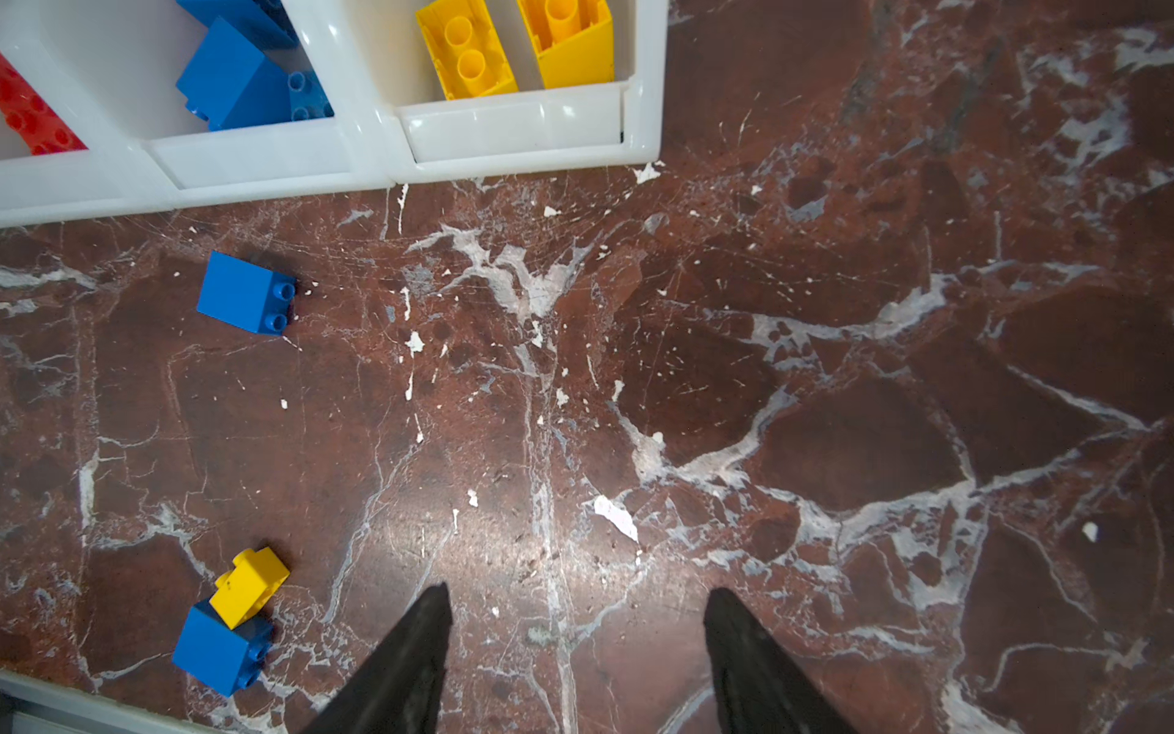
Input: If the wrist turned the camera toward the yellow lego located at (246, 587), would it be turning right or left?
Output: left
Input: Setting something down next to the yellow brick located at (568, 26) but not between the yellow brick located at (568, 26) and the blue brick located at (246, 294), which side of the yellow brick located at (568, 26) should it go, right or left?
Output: right
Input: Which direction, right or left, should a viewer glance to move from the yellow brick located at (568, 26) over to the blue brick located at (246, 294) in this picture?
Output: left
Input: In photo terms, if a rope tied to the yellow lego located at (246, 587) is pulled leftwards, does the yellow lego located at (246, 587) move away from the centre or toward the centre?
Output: away from the centre
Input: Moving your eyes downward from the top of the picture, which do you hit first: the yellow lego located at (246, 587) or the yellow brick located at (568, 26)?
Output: the yellow brick
